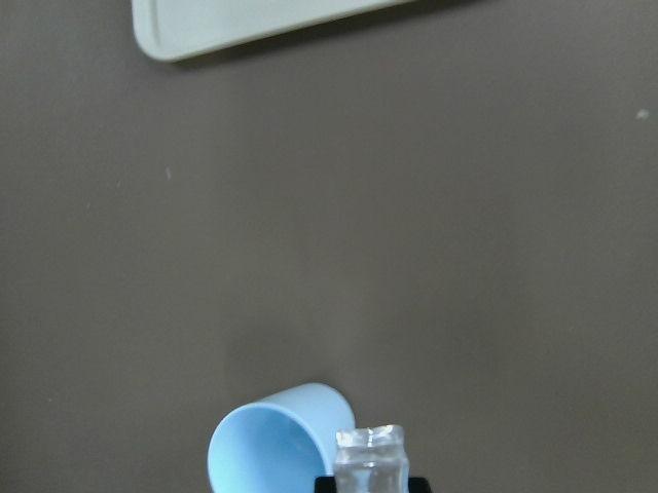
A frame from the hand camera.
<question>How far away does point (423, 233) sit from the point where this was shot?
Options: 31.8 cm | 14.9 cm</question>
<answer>31.8 cm</answer>
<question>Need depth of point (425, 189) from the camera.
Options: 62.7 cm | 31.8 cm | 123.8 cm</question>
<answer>31.8 cm</answer>
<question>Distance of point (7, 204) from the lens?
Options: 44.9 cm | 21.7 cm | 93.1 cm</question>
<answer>44.9 cm</answer>
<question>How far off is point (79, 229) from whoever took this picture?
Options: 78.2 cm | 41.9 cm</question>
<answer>41.9 cm</answer>
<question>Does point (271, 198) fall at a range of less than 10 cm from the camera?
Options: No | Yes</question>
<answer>No</answer>
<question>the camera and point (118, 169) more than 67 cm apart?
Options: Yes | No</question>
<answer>No</answer>
